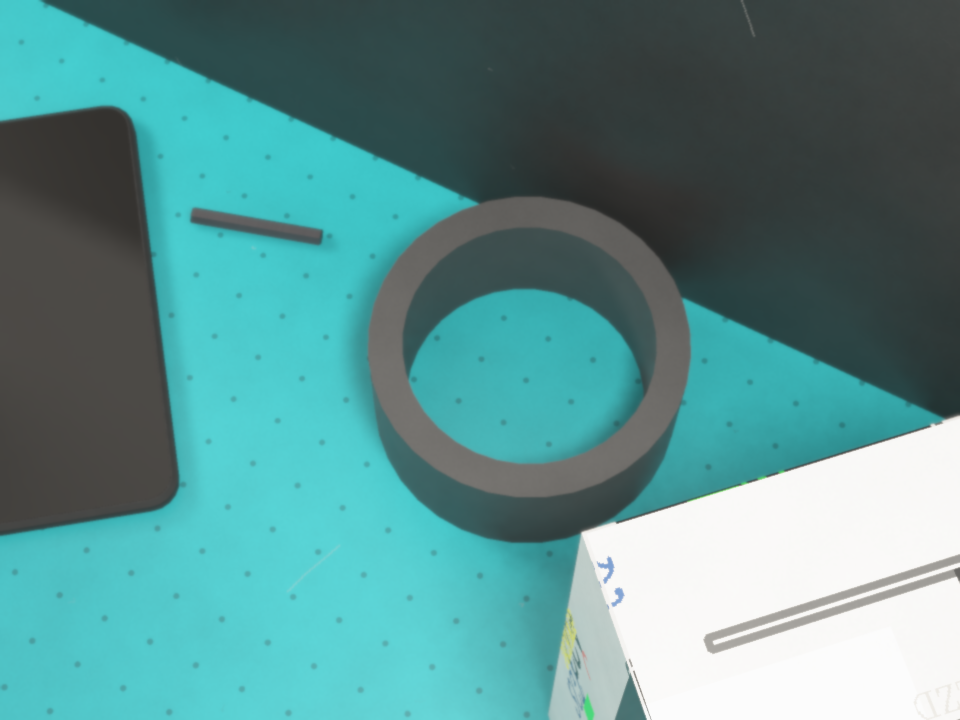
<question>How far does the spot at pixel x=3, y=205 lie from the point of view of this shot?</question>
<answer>About 669 mm</answer>
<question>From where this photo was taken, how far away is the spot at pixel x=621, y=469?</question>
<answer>About 596 mm</answer>
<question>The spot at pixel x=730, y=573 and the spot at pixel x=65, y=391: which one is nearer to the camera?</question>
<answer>The spot at pixel x=730, y=573</answer>
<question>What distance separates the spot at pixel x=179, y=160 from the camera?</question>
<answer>About 685 mm</answer>
